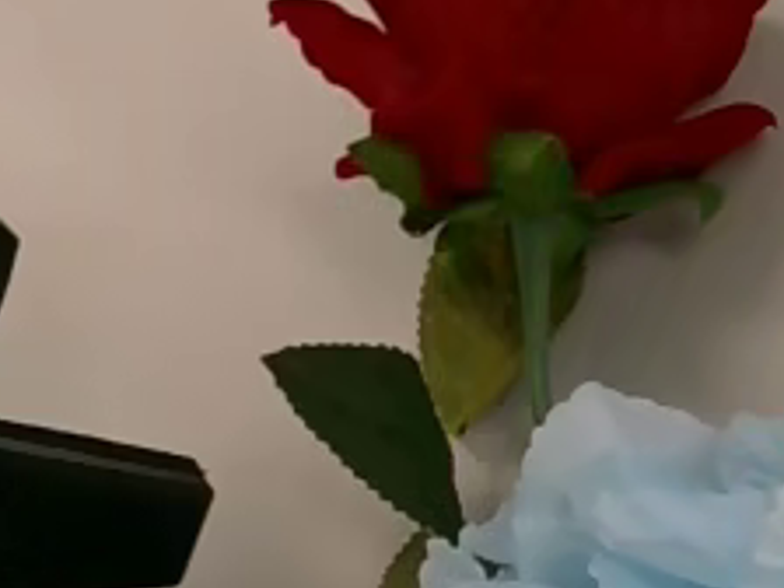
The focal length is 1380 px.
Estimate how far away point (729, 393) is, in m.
0.27
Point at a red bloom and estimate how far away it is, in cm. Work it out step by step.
Position in the image: (596, 5)
Endpoints: (298, 42), (762, 1)
Size in the image = √((762 - 298)² + (42 - 1)²) = 466 px
True size ≈ 8.3 cm
Depth = focal length · true size / size in the image = 1380 · 8.3 / 466 = 24.6 cm
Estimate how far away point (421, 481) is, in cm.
25.8
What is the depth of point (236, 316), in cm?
35.8
